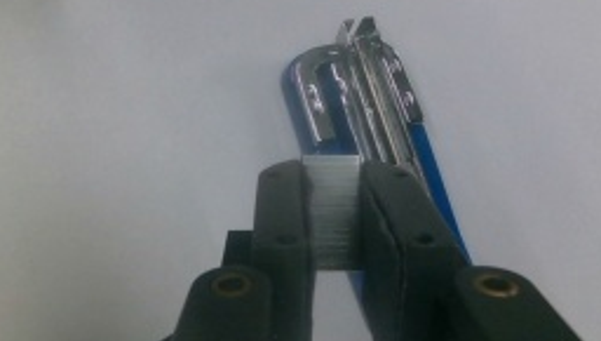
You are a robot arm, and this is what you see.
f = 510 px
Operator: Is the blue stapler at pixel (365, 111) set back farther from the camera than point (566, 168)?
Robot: No
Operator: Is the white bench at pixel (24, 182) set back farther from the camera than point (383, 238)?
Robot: Yes
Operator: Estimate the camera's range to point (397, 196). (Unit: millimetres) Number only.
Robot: 90
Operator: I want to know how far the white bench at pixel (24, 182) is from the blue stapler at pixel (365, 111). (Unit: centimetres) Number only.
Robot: 15
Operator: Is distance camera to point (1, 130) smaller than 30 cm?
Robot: Yes
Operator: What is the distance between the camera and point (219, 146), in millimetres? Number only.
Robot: 230
